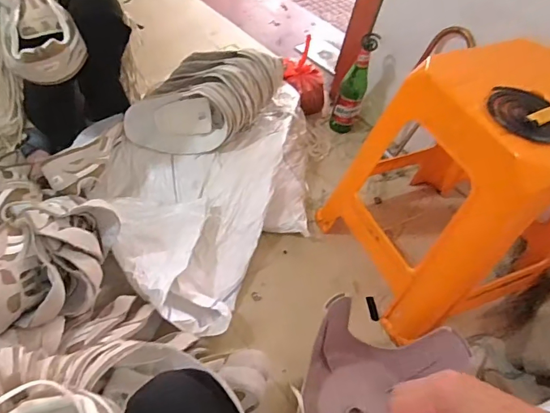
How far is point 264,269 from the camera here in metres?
0.996

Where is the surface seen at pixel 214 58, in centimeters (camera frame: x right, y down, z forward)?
(-16.4, -39.4, 110.7)

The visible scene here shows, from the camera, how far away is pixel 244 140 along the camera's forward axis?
1.112 metres

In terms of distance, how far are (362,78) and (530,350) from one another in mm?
769

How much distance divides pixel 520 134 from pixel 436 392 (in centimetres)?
44.6

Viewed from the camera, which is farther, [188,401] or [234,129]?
[234,129]

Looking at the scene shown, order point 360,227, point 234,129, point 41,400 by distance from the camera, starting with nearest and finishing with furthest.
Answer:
point 41,400, point 360,227, point 234,129

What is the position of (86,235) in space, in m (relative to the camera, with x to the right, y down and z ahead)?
(-0.345, 0.053, 0.738)

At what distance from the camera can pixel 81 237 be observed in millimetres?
728

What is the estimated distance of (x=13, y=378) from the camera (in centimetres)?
36.9

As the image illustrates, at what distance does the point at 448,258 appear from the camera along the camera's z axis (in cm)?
78.7

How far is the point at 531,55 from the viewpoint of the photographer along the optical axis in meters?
0.786

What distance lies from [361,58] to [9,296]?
39.84 inches

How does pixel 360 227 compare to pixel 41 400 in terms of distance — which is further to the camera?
pixel 360 227

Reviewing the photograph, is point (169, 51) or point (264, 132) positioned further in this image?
point (169, 51)

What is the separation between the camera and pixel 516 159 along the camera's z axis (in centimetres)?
62.6

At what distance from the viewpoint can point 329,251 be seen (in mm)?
1056

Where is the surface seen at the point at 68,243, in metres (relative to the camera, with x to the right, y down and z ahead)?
(-0.369, 0.065, 0.720)

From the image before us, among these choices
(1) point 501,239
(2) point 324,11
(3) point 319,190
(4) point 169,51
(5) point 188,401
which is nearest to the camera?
(5) point 188,401

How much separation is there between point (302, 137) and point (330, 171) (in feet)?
0.411

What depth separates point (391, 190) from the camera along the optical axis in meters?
1.229

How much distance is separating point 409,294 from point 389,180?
443mm

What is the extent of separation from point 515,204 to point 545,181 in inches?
1.90
